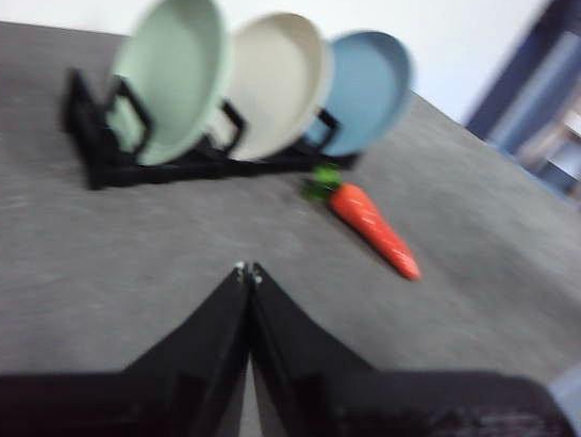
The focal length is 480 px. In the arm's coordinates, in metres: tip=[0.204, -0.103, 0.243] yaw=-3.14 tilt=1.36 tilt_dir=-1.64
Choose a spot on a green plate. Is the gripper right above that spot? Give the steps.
Green plate: at (171, 75)
Where the gripper would land: below the image
Offset right in the image ≈ -0.051 m
Offset up in the image ≈ 0.428 m
Image right, in the arm's axes = (cos(yaw), sin(yaw)) = (cos(-3.14), sin(-3.14)) = (-1.000, -0.002)
Image up, in the arm's axes = (-sin(yaw), cos(yaw)) = (0.002, -1.000)
Move = offset right * image right + offset up * image up = -0.051 * (-1.000, -0.002) + 0.428 * (0.002, -1.000) = (0.052, -0.428) m
Target = tip + move = (0.204, -0.103) + (0.052, -0.428) = (0.256, -0.531) m
Length of the move = sqrt(0.052^2 + (-0.428)^2) = 0.431 m
Lined up (within 0.02 m)? 0.431 >= 0.02, so no
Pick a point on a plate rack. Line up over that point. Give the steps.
Plate rack: at (114, 154)
Where the gripper would land: below the image
Offset right in the image ≈ -0.084 m
Offset up in the image ≈ 0.338 m
Image right, in the arm's axes = (cos(yaw), sin(yaw)) = (cos(-3.14), sin(-3.14)) = (-1.000, -0.002)
Image up, in the arm's axes = (-sin(yaw), cos(yaw)) = (0.002, -1.000)
Move = offset right * image right + offset up * image up = -0.084 * (-1.000, -0.002) + 0.338 * (0.002, -1.000) = (0.085, -0.338) m
Target = tip + move = (0.204, -0.103) + (0.085, -0.338) = (0.289, -0.441) m
Length of the move = sqrt(0.085^2 + (-0.338)^2) = 0.349 m
Already lined up (within 0.02 m)? 0.349 >= 0.02, so no
